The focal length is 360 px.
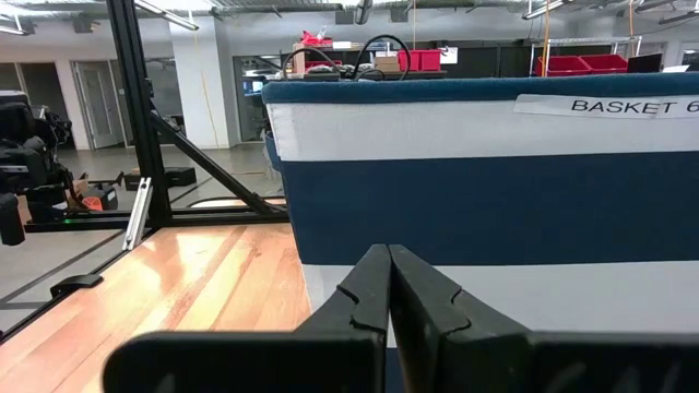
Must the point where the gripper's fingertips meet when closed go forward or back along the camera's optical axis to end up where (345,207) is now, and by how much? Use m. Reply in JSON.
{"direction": "forward", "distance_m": 0.081}

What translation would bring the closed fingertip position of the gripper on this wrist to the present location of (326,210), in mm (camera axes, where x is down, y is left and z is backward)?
(-13, 24, -82)

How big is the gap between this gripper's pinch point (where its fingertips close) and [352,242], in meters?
0.091

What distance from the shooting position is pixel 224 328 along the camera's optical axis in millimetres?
413

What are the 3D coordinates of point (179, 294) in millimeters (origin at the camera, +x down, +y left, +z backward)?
(128, 236, -486)

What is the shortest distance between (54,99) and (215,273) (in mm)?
5878

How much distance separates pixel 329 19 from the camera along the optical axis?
490.4 cm

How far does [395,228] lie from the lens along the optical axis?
193 millimetres

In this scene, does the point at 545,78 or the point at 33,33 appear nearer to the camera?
the point at 545,78

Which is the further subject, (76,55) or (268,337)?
(76,55)

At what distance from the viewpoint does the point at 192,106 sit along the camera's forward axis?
5061 mm

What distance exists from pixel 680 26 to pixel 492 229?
619.6cm

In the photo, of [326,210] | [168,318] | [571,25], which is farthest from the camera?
[571,25]

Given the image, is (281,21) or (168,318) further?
(281,21)

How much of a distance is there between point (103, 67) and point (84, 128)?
0.870 m

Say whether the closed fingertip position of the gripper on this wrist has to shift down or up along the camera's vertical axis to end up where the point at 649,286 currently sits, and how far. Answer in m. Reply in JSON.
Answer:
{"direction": "down", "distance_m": 0.030}

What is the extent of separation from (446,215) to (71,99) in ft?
20.094

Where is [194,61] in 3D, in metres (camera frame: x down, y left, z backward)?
(-1.934, 2.184, -4.927)

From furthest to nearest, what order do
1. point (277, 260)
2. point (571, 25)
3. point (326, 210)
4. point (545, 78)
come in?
point (571, 25) → point (277, 260) → point (326, 210) → point (545, 78)

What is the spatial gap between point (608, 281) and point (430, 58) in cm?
217.8

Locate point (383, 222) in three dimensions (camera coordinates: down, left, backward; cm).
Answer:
(1.2, -1.7, -19.2)

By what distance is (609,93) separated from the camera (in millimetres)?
159

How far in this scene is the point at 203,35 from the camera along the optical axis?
191.11 inches

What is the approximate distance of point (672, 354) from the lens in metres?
0.035

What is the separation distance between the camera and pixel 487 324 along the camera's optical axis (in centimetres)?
5.9

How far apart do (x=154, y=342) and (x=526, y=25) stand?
5.648 meters

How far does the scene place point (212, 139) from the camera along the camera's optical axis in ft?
17.016
